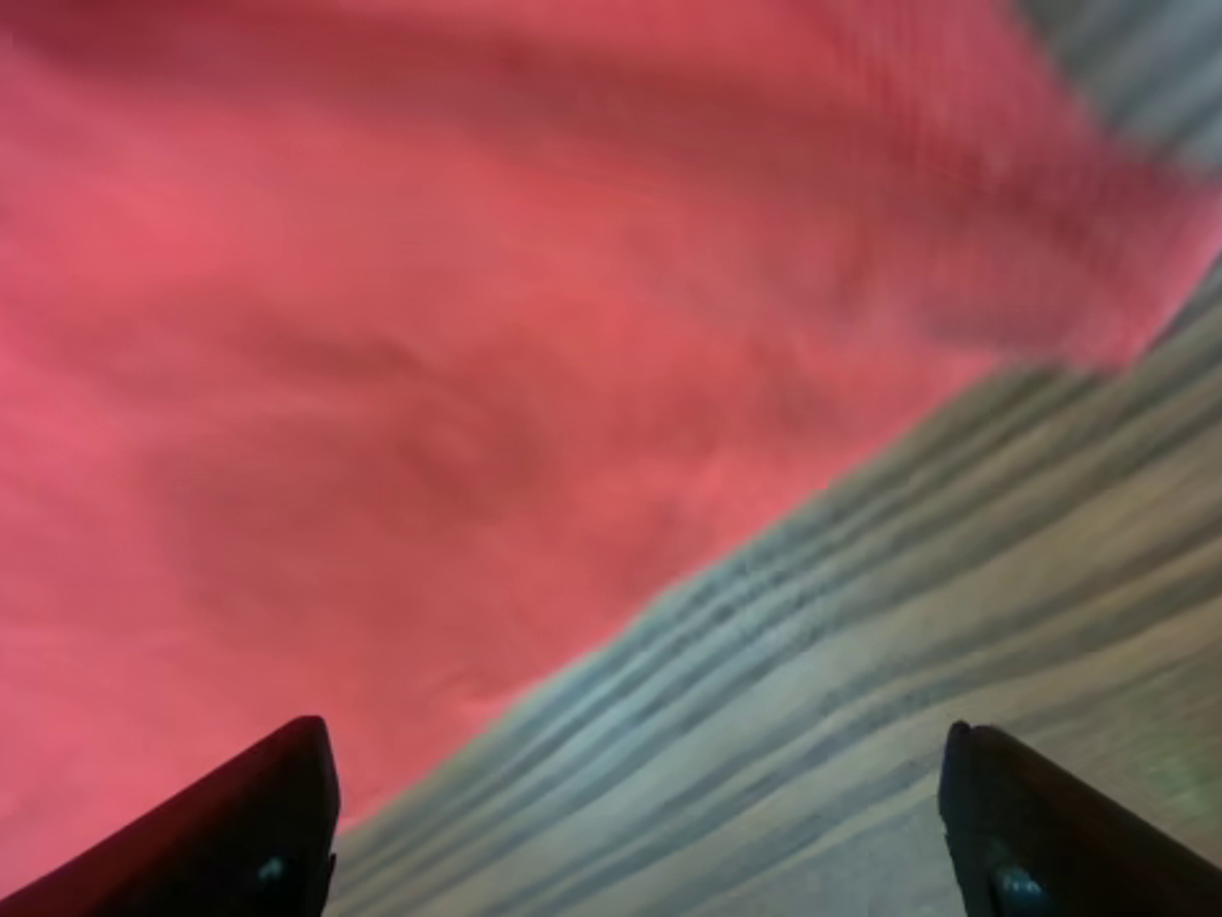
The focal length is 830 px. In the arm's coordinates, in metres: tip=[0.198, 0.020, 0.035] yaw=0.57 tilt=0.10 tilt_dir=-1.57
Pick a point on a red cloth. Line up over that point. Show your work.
Red cloth: at (395, 304)
Spot straight below the gripper: (672, 530)
Error right in the image ~ -0.041 m
Error up in the image ~ 0.037 m
Image right, in the arm's axes = (cos(yaw), sin(yaw)) = (cos(0.57), sin(0.57)) = (0.842, 0.540)
Image up, in the arm's axes = (-sin(yaw), cos(yaw)) = (-0.540, 0.842)
Move = error right * image right + error up * image up = -0.041 * (0.842, 0.540) + 0.037 * (-0.540, 0.842) = (-0.055, 0.009) m
Goal = tip + move = (0.198, 0.020) + (-0.055, 0.009) = (0.143, 0.029) m
Length of the move = sqrt((-0.055)**2 + 0.009**2) = 0.056 m
Already lined up (within 0.02 m)? 0.056 >= 0.02, so no
